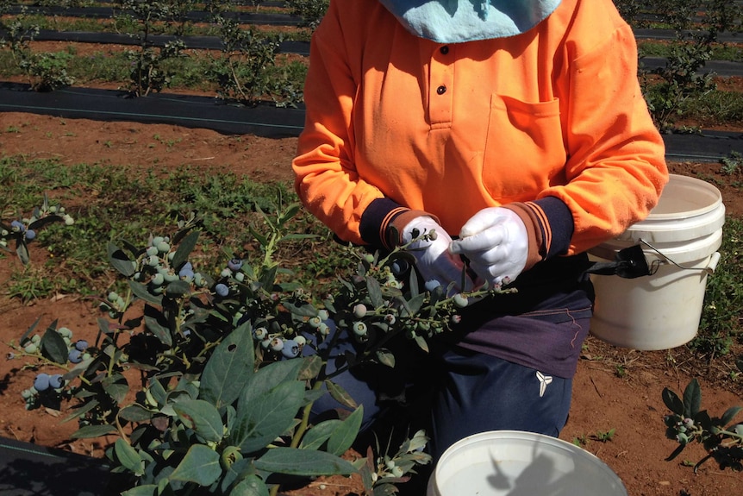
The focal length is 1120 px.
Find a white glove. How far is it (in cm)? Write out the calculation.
Pixel: (494, 245)
Endpoints: (480, 210), (510, 281)
Size in pixels = √((510 - 480)² + (281 - 210)²) = 77 px
True size ≈ 11.4 cm
Distance from the camera = focal length · true size / size in pixels = 1120 · 11.4 / 77 = 165.8 cm
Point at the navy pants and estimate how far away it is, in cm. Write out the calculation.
Pixel: (452, 395)
Endpoints: (321, 398), (569, 400)
Size in pixels = √((569 - 321)² + (400 - 398)²) = 248 px
True size ≈ 41.2 cm
Distance from the camera = focal length · true size / size in pixels = 1120 · 41.2 / 248 = 186.1 cm
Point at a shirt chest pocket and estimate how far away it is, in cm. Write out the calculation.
Pixel: (522, 148)
Endpoints: (515, 200), (529, 103)
Size in pixels = √((529 - 515)² + (200 - 103)²) = 98 px
True size ≈ 15.4 cm
Distance from the camera = focal length · true size / size in pixels = 1120 · 15.4 / 98 = 176.0 cm
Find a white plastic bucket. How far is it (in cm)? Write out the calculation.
Pixel: (670, 283)
Endpoints: (623, 345), (706, 183)
Size in pixels = √((706 - 623)² + (345 - 183)²) = 182 px
True size ≈ 34.1 cm
Distance from the camera = focal length · true size / size in pixels = 1120 · 34.1 / 182 = 209.8 cm
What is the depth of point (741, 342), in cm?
252.1
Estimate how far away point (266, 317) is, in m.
1.473
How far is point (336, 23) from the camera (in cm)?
184.0
